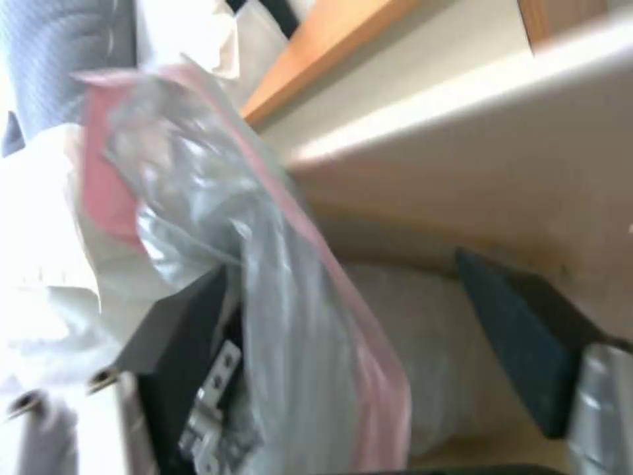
### If you stretched a string from the surface at 81,283 straight to the surface at 269,132, how long would it be? Round it.
26 centimeters.

### Report the depth value at the surface at 357,99. Round it.
36 centimeters.

### distance from camera to the surface at 81,283? Round it.
32 centimeters.

